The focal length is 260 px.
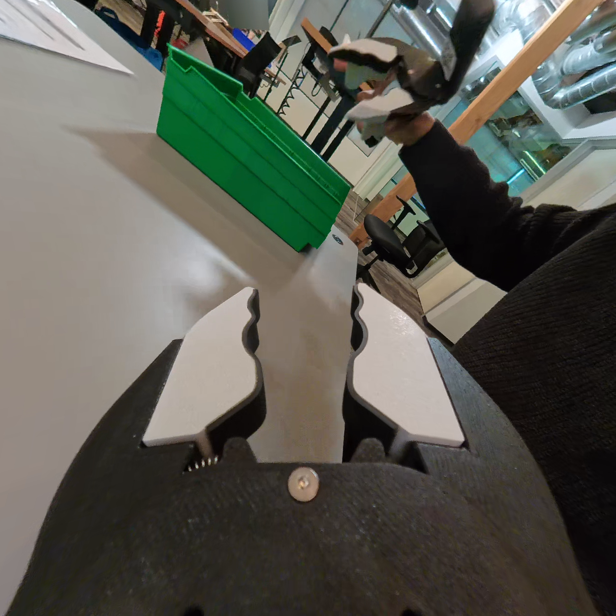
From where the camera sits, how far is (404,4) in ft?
7.530

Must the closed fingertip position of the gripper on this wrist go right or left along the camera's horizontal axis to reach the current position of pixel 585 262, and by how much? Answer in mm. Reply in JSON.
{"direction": "right", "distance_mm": 283}

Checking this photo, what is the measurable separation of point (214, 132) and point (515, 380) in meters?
0.456

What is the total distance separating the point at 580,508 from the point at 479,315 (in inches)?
124.98

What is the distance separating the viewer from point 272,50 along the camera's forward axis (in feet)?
8.894

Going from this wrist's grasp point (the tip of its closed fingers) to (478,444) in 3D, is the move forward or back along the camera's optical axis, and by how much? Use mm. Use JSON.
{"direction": "back", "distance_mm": 84}

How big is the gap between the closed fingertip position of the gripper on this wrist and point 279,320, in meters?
0.140

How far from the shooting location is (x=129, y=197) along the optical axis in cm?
25.3

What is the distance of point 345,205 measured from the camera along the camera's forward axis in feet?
14.966

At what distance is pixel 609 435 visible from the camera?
18.4 cm

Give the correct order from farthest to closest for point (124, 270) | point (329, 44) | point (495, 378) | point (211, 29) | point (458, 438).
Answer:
point (211, 29), point (329, 44), point (495, 378), point (124, 270), point (458, 438)

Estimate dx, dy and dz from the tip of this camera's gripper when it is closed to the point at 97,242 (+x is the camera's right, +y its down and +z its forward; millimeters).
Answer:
(-161, -41, 55)

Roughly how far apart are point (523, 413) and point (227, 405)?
0.906 feet

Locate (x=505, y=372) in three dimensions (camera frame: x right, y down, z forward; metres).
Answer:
(0.199, 0.065, 0.260)

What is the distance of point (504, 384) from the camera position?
25.4cm

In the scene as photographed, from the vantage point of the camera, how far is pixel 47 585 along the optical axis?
0.136ft

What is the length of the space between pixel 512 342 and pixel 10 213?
43.5 cm

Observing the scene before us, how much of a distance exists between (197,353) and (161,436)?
0.093 feet

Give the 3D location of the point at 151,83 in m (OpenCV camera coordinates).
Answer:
(-0.292, -0.418, 0.482)

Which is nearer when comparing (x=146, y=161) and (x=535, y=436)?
(x=535, y=436)

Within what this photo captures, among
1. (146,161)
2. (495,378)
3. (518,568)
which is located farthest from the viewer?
(146,161)

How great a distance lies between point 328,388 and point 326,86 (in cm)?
215.7

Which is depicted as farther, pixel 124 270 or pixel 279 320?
pixel 279 320

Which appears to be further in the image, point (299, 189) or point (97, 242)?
point (299, 189)

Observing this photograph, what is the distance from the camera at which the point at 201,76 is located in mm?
313

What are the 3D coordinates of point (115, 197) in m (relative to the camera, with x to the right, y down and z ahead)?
(-0.180, -0.104, 0.242)

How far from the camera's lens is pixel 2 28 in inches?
11.63
